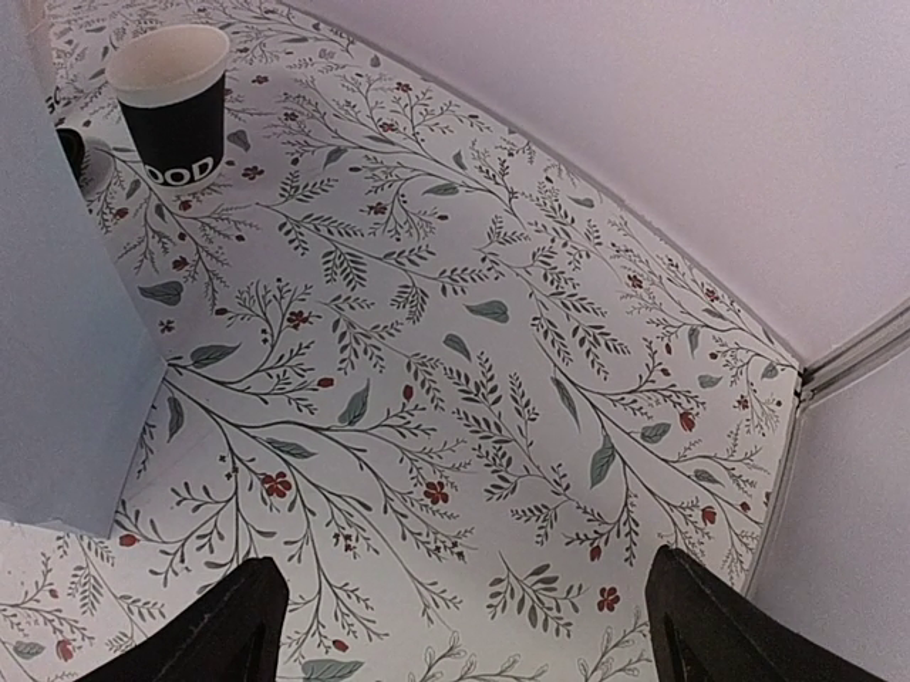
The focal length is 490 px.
1. Left of the end effector or right of it, where's the cup at (194, 50)?
left
2. Question for the scene: gripper goes 12 centimetres ahead in its facing direction — is the cup at (194, 50) still beyond it?
yes
3. Relative to the claw's center line in the wrist camera, how far up or down is the cup at (194, 50)? Roughly is fine. Say it as you would aloud.
up: sixteen centimetres
